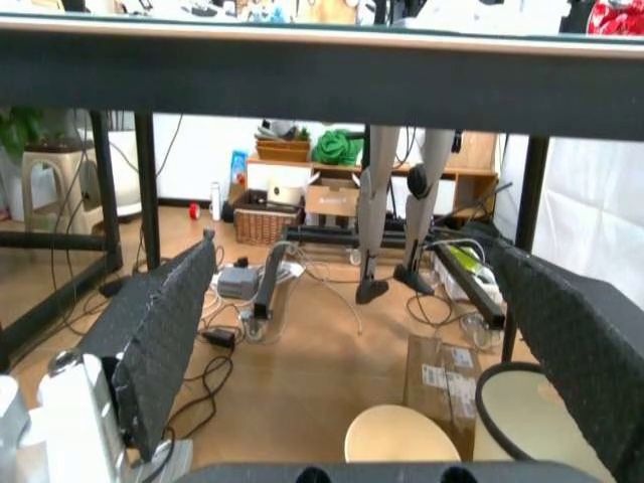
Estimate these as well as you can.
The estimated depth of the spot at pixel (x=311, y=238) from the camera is 2.00 m.
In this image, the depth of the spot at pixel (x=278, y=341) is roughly 1.37 m.
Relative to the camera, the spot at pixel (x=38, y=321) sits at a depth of 1.28 m.
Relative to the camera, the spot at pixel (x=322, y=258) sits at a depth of 2.08 m.
